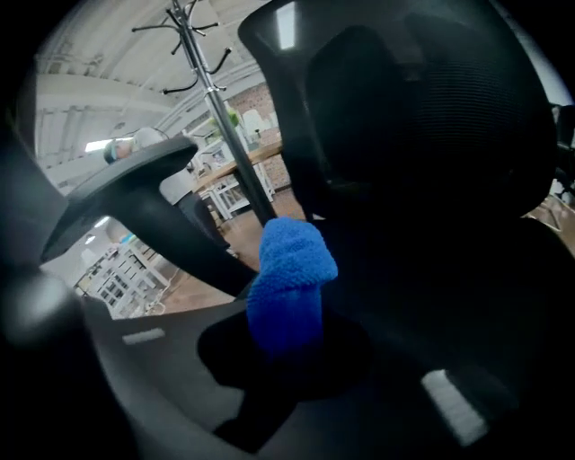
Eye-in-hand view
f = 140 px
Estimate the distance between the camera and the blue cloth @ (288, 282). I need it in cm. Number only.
6.3
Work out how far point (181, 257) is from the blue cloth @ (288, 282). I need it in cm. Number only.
15.2
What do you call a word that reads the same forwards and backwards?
A palindrome
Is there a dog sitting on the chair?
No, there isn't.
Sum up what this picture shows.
It's a tilted wide-angle view of a blue fabric item on a black office chair in a large indoor workspace.
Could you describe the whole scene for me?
A bright blue, fuzzy cloth-like item sits on a dark office chair with an armrest on the left. Behind it are a coat stand, shelving and a wooden floor in a bright room with a white ceiling. The view is tilted and has dark, curved edges.
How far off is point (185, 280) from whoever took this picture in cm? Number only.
125.3
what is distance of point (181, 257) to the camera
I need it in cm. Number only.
14.0
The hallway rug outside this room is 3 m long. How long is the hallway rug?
3 m
